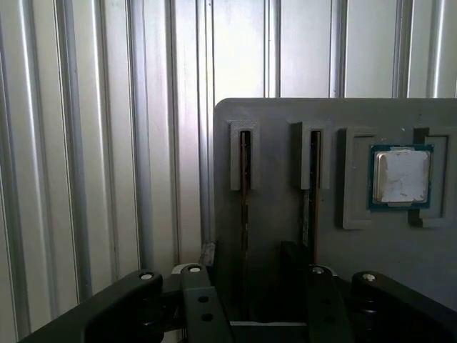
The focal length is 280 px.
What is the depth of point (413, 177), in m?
0.155
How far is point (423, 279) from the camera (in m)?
0.174
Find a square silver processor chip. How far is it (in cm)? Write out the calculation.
Location: (402, 168)
Endpoints: (400, 204), (402, 147)
Size in pixels = sqrt((402 - 400)^2 + (204 - 147)^2) = 57 px
Physical size ≈ 3.2 cm
Depth = focal length * physical size / size in pixels = 280 * 3.2 / 57 = 15.7 cm
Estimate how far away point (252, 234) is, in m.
0.165
